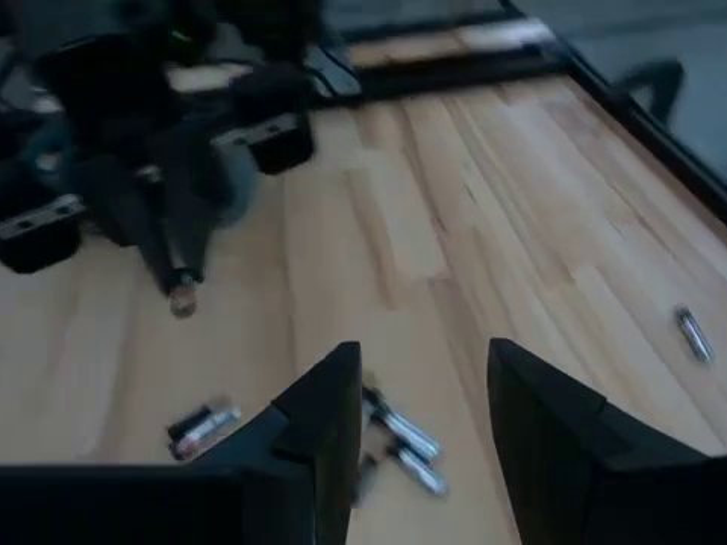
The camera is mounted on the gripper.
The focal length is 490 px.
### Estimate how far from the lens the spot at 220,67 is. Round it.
About 29 inches.

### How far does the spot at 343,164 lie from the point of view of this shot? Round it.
Around 21 inches.

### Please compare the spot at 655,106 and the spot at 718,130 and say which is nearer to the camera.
the spot at 655,106

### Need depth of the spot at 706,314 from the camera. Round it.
It's roughly 15 inches from the lens.

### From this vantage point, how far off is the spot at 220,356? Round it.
Approximately 15 inches.

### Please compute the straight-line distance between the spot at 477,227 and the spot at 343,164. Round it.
I get 7 inches.

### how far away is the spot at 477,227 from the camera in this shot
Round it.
18 inches.

